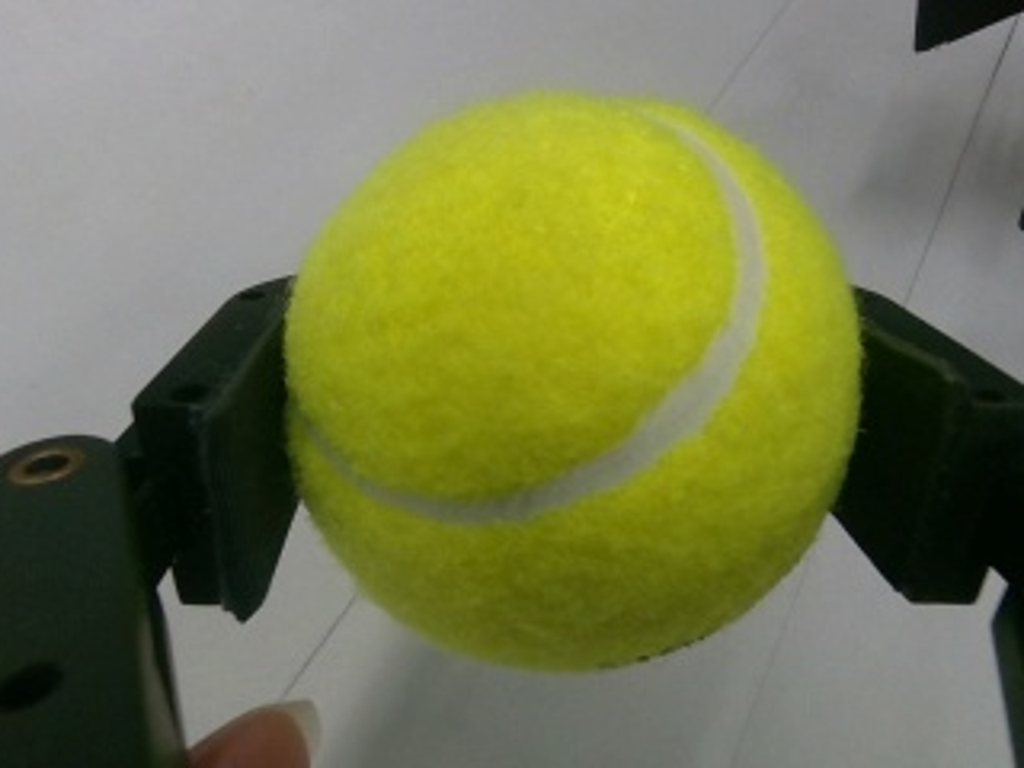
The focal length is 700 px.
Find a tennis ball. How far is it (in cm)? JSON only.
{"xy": [574, 331], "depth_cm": 6.3}
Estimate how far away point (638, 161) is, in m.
0.069
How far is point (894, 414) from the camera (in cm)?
8.7
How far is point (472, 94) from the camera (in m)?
0.255
